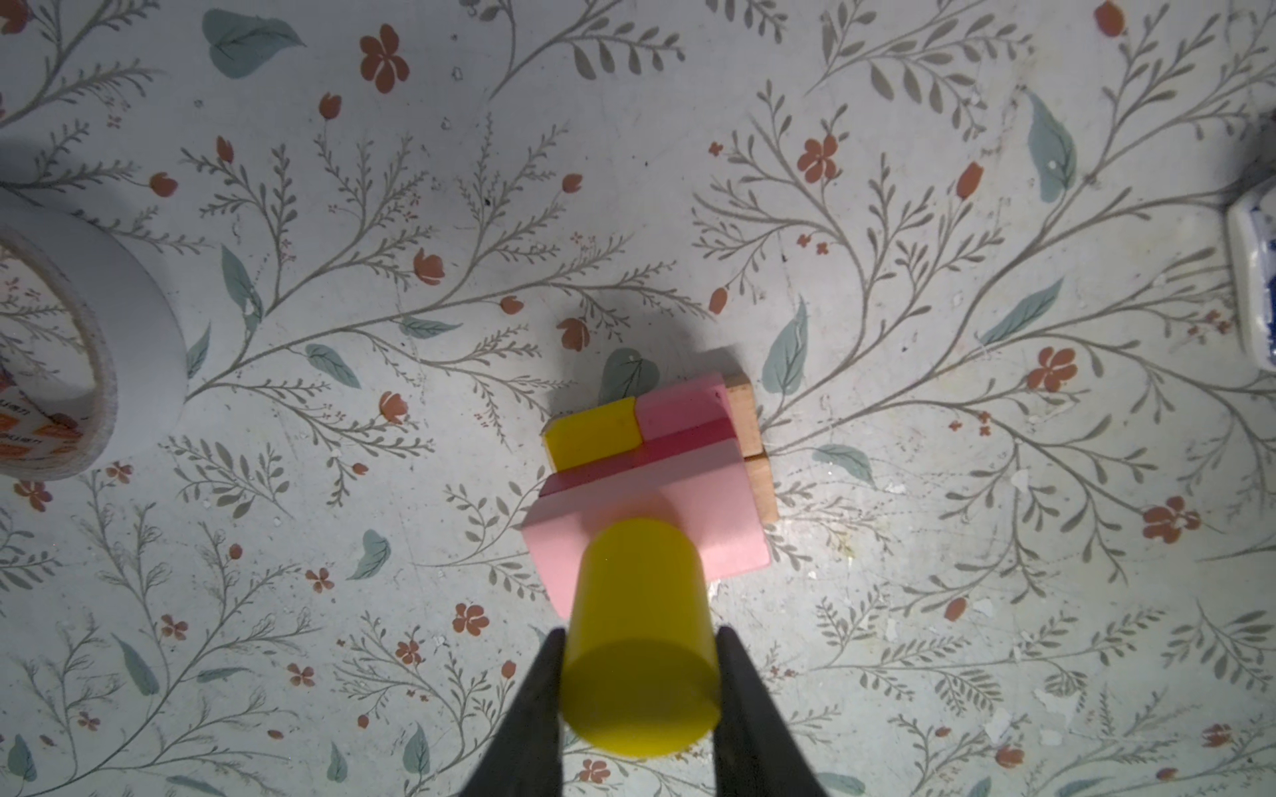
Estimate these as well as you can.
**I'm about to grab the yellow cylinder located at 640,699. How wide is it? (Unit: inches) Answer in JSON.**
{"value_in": 1.1}

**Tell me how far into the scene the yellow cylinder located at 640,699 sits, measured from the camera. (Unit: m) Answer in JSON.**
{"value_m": 0.077}

